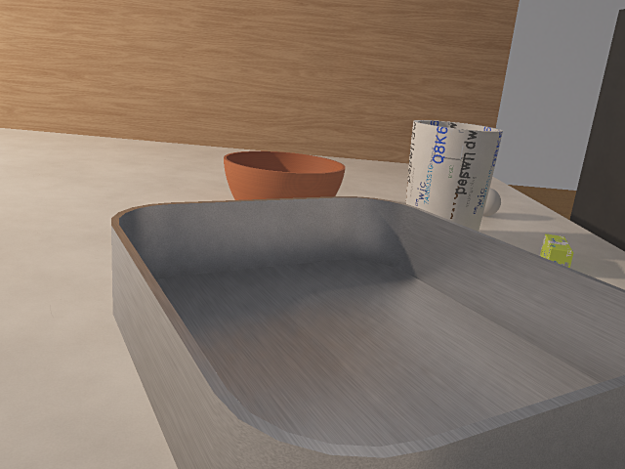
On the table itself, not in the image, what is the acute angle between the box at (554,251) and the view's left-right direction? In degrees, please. 74
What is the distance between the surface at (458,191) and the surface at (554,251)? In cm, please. 9.7
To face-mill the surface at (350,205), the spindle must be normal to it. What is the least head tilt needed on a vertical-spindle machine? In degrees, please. 90
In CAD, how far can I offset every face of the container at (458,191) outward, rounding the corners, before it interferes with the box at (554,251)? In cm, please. 6.0
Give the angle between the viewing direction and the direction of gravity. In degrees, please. 73
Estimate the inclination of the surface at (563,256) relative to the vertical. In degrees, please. 1
